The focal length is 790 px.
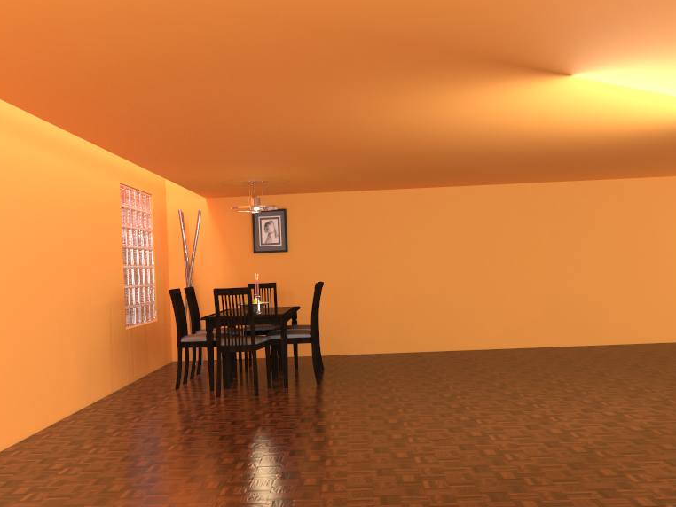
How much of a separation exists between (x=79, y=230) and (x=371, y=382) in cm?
250

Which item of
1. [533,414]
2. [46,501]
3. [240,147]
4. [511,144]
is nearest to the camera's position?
[46,501]

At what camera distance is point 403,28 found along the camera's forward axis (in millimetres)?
2690

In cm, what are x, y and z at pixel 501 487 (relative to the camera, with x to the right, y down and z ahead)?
(66, 94, 316)

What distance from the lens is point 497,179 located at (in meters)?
7.74

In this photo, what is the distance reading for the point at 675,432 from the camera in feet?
13.2

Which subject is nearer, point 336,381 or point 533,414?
point 533,414

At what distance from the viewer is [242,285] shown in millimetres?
8276

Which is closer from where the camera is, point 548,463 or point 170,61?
point 170,61

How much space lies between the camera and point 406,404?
5144 mm

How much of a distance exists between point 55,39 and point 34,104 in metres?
1.03

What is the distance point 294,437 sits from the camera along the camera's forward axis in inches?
168

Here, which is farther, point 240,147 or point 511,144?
point 511,144

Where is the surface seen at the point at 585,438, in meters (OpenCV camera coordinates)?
(1.25, 0.93, 3.99)

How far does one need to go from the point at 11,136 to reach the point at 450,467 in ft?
10.0

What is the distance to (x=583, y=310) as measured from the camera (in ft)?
27.0

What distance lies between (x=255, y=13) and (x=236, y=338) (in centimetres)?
363

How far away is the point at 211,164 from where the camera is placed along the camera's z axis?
5.77m

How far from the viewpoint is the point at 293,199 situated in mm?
8287

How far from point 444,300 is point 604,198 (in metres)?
1.96

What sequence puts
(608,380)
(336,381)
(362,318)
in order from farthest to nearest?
(362,318), (336,381), (608,380)

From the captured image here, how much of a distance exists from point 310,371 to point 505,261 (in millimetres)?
2544

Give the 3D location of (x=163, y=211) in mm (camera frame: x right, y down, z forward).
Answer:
(-1821, -440, 8179)
